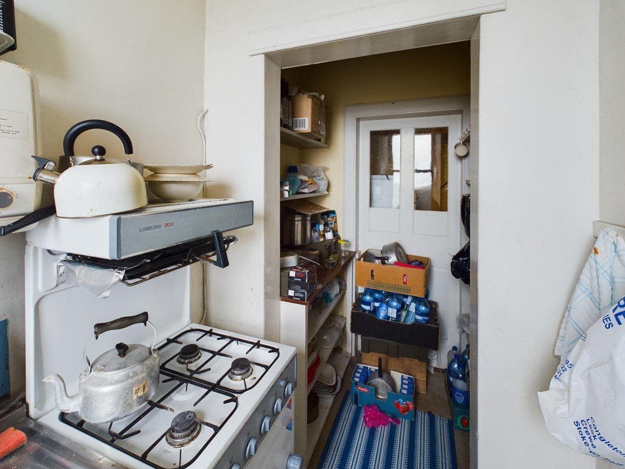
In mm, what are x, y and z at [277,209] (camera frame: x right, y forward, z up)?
(-165, 1426, 117)

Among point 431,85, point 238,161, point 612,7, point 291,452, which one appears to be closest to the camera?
point 612,7

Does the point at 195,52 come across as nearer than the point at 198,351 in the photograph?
No

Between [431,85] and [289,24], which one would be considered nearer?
[289,24]

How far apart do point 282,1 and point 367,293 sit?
170 centimetres

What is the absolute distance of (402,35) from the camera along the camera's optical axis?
112 cm

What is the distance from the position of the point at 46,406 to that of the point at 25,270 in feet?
1.23

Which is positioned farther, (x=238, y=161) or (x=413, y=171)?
(x=413, y=171)

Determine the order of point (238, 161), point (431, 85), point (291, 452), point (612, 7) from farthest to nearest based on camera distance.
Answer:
point (431, 85), point (238, 161), point (291, 452), point (612, 7)

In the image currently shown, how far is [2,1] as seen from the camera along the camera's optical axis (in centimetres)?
63

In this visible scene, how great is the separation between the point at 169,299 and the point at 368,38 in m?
1.28

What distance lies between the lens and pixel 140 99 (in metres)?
1.11

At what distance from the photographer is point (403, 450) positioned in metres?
1.69

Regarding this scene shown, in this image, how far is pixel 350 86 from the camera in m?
2.37

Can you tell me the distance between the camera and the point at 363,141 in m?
2.44

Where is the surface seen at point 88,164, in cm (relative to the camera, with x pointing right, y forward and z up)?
(-49, 67, 15)

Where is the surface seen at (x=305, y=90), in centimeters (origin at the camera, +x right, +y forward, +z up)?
(-6, 248, 118)

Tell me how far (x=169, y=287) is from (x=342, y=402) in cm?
150

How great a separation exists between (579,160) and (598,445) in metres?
0.76

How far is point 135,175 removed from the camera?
2.19 feet

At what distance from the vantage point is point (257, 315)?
53.4 inches

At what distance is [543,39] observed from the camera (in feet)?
3.05

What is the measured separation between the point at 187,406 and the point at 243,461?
221 mm
